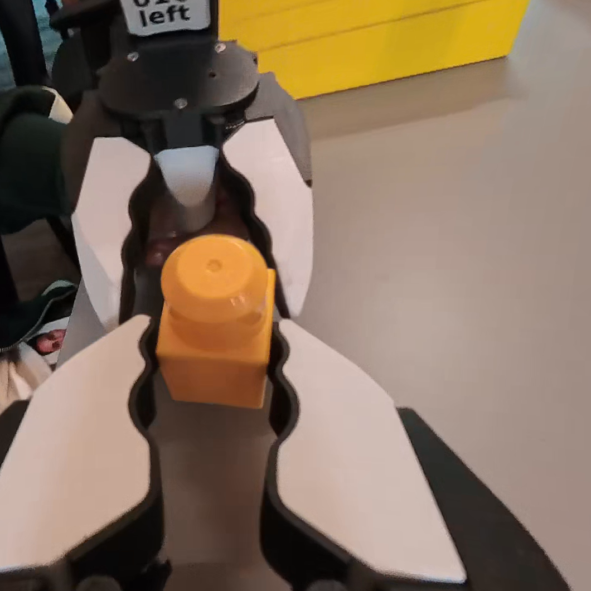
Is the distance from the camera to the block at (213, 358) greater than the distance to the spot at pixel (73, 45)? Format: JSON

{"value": false}

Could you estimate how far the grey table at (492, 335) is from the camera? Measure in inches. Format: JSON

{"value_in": 10}

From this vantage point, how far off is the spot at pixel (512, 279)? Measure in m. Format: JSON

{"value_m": 0.28}

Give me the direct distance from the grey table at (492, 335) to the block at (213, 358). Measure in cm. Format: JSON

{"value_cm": 18}

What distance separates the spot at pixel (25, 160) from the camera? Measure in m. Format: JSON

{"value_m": 0.32}

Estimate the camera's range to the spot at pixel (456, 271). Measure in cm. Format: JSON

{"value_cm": 29}

